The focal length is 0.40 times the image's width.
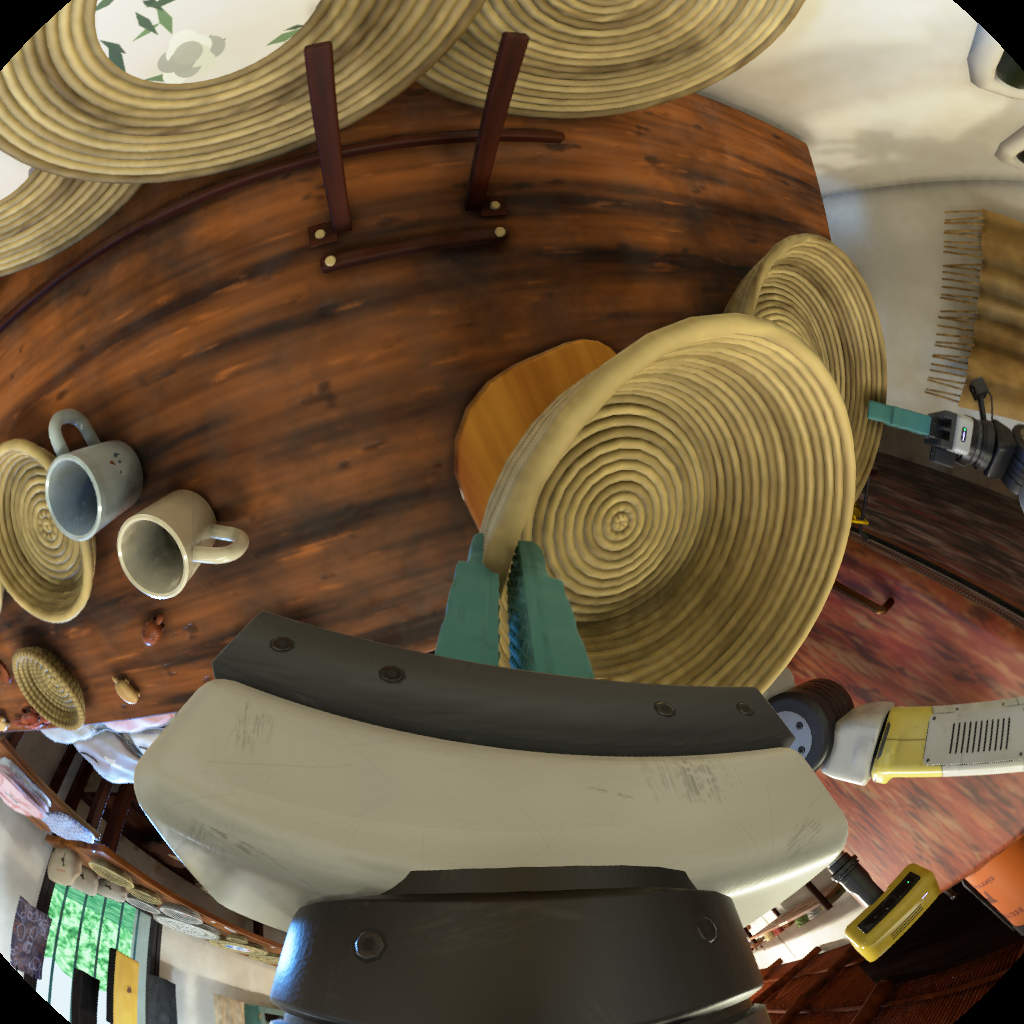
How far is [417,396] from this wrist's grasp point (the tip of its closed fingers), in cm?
16.6

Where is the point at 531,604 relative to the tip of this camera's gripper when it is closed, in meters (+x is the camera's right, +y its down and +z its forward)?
(0.010, 0.006, -0.060)

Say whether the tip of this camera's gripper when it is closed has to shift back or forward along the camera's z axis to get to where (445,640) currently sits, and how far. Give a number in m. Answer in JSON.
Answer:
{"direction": "back", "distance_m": 0.090}

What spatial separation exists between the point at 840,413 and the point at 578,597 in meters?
0.229

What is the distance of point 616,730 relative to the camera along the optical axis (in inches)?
2.38

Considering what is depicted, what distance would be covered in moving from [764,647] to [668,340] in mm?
260

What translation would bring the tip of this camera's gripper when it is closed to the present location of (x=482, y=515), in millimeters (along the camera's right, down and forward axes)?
(-19, -20, 136)

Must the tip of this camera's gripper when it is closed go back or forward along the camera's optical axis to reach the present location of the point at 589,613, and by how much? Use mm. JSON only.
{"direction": "forward", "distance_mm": 132}

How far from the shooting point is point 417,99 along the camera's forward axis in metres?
0.202

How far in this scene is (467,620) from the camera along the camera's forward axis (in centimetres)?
10.5

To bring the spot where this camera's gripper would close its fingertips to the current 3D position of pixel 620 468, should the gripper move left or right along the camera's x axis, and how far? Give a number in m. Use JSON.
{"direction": "right", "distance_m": 0.081}

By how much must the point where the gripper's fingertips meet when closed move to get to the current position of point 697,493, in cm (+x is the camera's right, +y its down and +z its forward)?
(15.8, -3.8, 13.1)

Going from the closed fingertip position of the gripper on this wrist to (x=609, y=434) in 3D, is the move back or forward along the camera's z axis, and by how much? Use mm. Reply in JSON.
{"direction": "forward", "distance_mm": 85}

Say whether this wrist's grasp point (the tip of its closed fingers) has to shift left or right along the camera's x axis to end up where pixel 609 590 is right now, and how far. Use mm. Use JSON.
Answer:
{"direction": "right", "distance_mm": 82}

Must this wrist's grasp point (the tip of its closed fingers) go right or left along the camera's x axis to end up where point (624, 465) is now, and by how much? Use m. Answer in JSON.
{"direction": "right", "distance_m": 0.084}

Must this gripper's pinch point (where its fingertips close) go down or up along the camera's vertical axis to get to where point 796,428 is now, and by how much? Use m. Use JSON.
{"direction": "up", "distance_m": 0.079}

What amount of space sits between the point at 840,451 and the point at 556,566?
219 mm

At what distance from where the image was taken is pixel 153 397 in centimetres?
21.9

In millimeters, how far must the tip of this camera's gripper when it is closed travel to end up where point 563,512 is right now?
104

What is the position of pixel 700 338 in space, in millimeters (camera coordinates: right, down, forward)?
(75, -69, 140)
